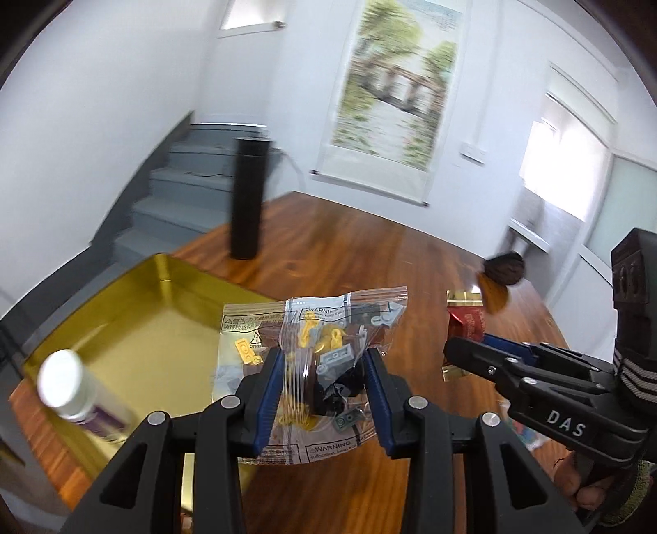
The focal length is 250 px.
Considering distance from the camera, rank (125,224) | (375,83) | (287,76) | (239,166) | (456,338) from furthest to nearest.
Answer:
1. (125,224)
2. (287,76)
3. (375,83)
4. (239,166)
5. (456,338)

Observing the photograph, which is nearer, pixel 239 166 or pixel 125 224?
pixel 239 166

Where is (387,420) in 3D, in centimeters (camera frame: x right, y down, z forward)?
(2.1, 4.3, 7.1)

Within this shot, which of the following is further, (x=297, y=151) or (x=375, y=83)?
(x=297, y=151)

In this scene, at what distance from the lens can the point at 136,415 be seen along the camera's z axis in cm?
17.9

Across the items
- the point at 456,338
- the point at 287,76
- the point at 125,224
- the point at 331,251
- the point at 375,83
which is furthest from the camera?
the point at 125,224

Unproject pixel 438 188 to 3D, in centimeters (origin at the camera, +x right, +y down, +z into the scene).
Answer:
(75.8, -65.0, 144.5)

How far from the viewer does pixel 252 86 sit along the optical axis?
1.38 m

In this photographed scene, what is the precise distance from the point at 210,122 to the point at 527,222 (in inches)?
128.20

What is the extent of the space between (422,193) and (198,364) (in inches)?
64.33

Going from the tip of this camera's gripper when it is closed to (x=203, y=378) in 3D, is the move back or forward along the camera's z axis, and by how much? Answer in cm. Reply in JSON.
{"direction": "forward", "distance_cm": 11.0}

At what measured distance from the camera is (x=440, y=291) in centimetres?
50.1

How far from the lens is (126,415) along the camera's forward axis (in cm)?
17.3

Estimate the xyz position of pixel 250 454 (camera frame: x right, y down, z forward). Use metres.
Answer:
(-0.022, 0.051, 0.064)

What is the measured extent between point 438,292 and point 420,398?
469mm

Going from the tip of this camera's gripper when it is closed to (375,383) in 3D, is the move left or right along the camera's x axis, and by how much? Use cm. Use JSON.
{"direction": "right", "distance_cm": 2.0}

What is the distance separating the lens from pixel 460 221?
151.2cm

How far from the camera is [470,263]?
68.3cm

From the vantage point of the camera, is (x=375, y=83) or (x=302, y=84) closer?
(x=375, y=83)

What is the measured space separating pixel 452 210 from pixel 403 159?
475mm

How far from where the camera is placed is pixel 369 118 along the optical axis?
4.312 feet

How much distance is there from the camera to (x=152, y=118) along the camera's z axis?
1203mm

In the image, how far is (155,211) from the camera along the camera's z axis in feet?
4.59

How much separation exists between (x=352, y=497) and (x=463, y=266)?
66.2cm

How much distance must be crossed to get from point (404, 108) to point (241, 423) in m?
1.72

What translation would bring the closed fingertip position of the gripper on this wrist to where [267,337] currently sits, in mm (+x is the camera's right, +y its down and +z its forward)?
(-31, -7, 8)

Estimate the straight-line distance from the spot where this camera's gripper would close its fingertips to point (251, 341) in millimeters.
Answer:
41
